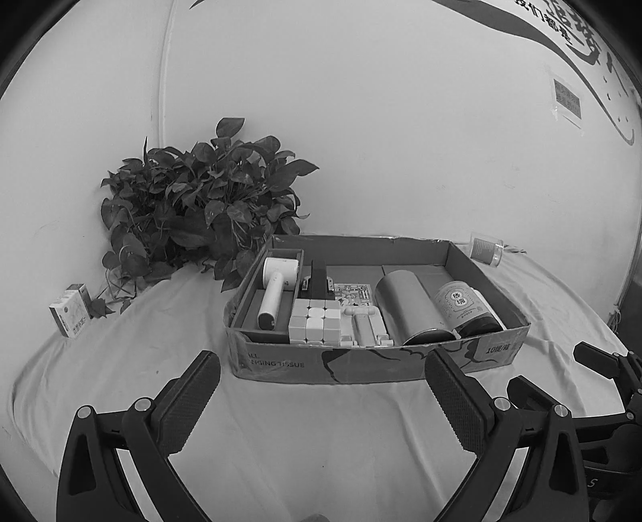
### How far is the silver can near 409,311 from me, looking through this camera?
321 millimetres

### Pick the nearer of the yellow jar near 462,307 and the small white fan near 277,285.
The yellow jar

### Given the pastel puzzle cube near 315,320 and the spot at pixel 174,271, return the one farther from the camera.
The spot at pixel 174,271

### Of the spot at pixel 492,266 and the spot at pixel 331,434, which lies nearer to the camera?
The spot at pixel 331,434

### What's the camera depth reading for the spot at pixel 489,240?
630 millimetres

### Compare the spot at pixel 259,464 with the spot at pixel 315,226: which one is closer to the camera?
The spot at pixel 259,464

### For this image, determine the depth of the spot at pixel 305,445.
230 millimetres

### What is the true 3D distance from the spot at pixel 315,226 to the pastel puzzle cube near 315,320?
529 millimetres

